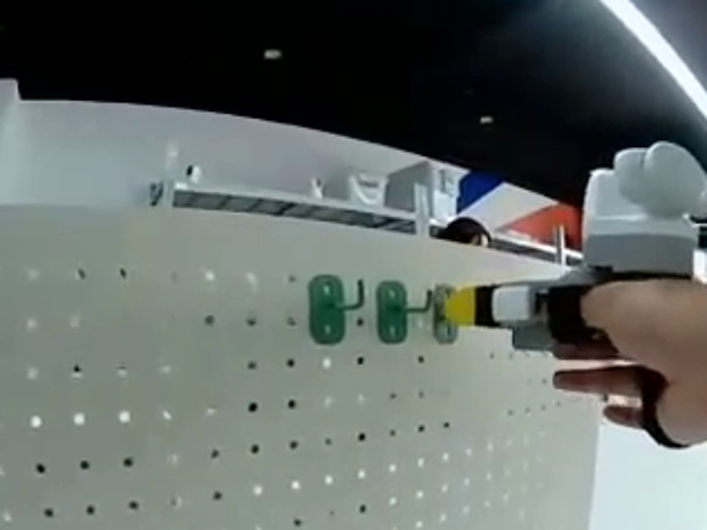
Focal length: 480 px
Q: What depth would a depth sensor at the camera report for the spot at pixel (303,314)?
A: around 0.3 m
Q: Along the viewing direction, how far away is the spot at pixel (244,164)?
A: around 2.9 m
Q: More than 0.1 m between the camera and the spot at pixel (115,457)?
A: yes
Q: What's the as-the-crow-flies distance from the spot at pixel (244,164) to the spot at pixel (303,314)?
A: around 2.8 m
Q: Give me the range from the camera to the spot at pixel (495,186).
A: around 4.4 m
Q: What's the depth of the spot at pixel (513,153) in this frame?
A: around 3.8 m
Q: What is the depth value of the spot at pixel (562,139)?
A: around 3.6 m
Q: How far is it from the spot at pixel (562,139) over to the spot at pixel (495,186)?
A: around 0.9 m
